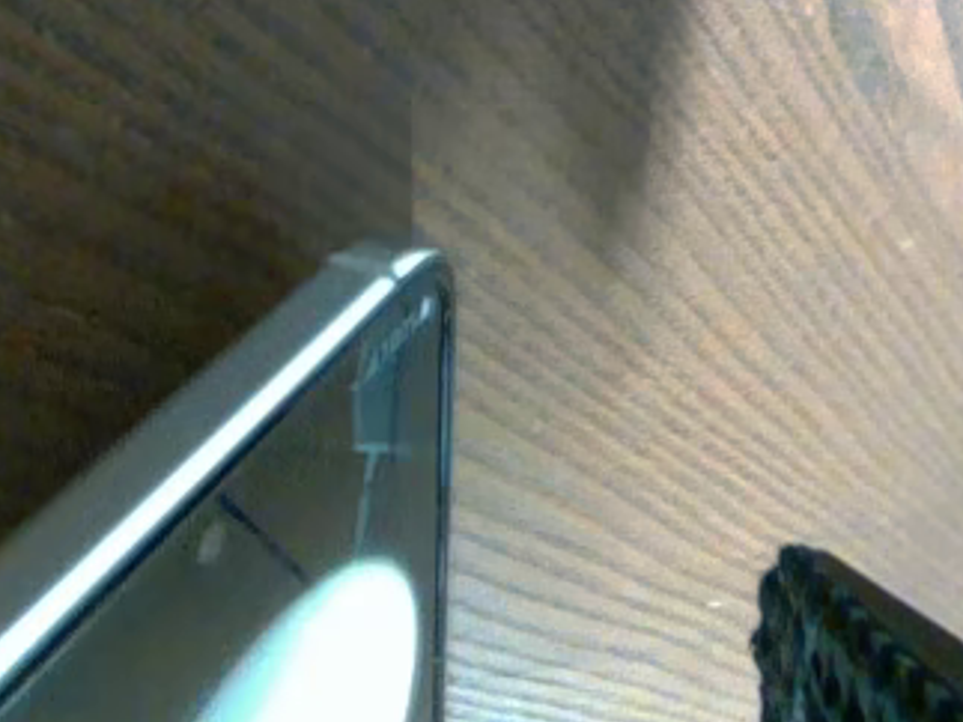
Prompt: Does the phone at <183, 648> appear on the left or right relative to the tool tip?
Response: left

